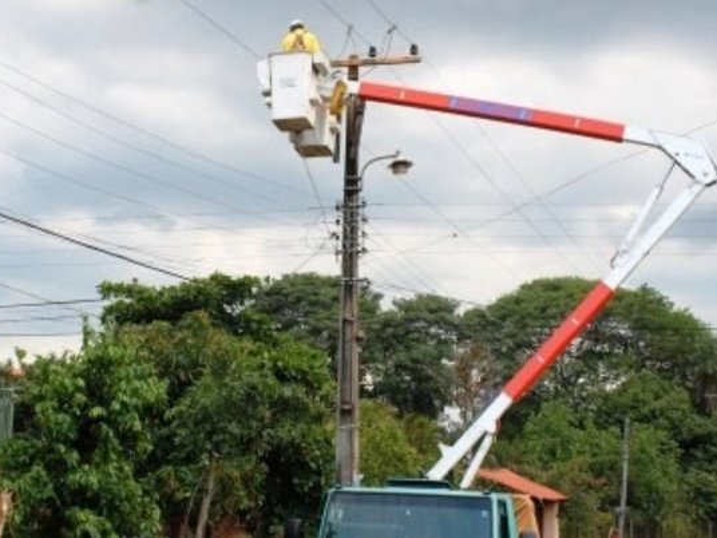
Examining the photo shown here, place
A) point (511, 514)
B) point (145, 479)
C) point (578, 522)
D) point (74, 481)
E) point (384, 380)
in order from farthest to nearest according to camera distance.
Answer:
point (384, 380) > point (578, 522) > point (145, 479) > point (74, 481) > point (511, 514)

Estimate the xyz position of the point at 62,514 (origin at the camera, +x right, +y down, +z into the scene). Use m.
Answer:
(-3.87, 3.20, 15.73)

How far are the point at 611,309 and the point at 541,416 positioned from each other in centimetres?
1270

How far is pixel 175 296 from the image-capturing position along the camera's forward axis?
27.7m

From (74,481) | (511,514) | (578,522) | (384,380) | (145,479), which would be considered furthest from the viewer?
(384,380)

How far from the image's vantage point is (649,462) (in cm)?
5592

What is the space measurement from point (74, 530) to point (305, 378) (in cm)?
1021

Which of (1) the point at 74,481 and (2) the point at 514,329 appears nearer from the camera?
(1) the point at 74,481

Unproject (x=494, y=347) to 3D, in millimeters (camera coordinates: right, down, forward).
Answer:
(6895, 3975, 61447)

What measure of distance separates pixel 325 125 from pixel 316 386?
22.4 ft

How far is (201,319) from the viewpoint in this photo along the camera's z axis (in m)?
25.3

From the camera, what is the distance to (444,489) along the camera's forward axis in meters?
12.5

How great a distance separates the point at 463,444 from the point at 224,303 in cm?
892

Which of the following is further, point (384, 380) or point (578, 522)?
point (384, 380)

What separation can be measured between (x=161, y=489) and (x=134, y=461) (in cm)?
432

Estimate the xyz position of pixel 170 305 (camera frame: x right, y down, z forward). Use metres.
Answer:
(-4.32, 0.85, 27.76)

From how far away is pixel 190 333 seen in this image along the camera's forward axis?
81.4ft

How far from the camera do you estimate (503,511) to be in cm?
1242

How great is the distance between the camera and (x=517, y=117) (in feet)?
71.7

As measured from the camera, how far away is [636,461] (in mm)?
55849

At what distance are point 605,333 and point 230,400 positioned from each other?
46.8 metres

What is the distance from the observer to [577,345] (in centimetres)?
6537

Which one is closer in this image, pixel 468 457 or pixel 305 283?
pixel 468 457
